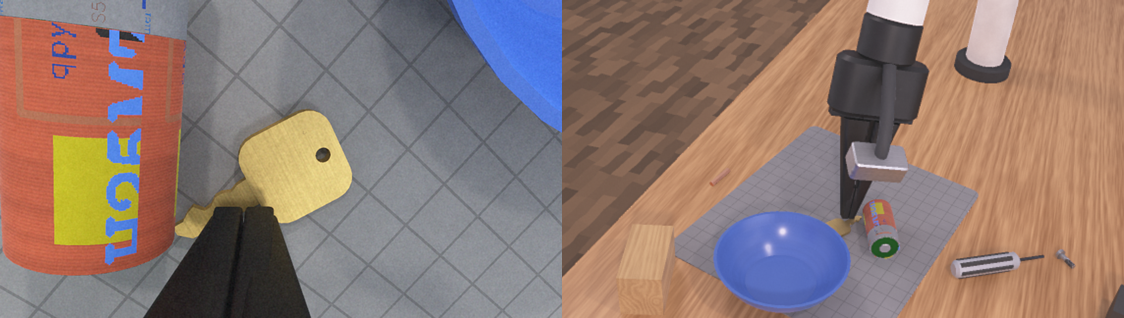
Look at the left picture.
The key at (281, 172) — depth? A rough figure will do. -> 10 cm
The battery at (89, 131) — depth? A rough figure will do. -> 7 cm
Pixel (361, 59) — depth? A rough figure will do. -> 10 cm
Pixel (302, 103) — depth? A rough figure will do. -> 10 cm
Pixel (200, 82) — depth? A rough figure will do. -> 10 cm
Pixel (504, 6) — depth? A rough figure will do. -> 10 cm
